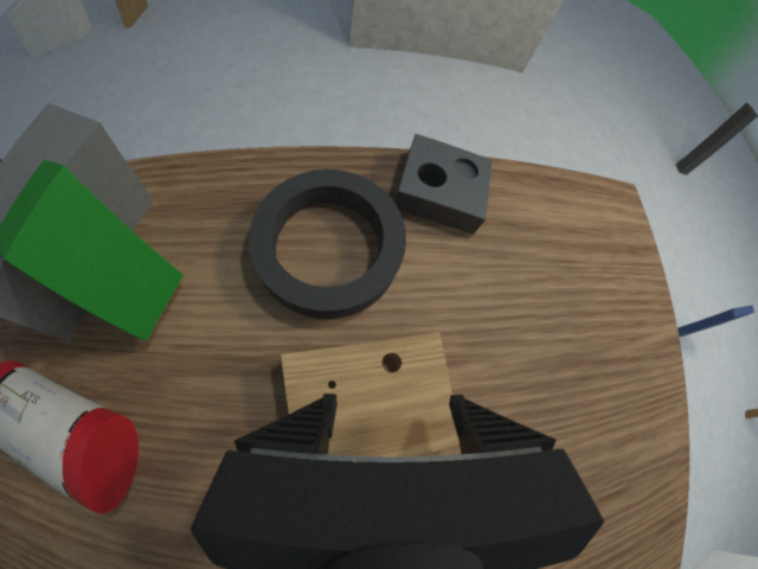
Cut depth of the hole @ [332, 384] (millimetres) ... 9 millimeters
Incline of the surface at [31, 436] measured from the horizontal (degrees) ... 5 deg
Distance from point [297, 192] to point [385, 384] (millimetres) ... 143 millimeters
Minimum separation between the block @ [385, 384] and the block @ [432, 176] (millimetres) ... 92 millimeters
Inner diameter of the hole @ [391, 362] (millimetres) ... 12 millimeters
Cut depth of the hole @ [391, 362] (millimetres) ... 16 millimeters
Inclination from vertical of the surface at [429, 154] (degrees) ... 90 deg
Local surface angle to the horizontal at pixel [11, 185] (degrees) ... 0 deg
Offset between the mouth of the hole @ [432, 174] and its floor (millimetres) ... 22 millimeters
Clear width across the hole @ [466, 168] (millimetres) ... 21 millimeters
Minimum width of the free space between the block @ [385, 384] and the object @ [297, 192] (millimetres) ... 23 millimeters
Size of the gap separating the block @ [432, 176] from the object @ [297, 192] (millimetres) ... 8 millimeters
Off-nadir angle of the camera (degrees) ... 20 deg
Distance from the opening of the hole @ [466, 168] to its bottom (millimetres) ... 5 millimeters
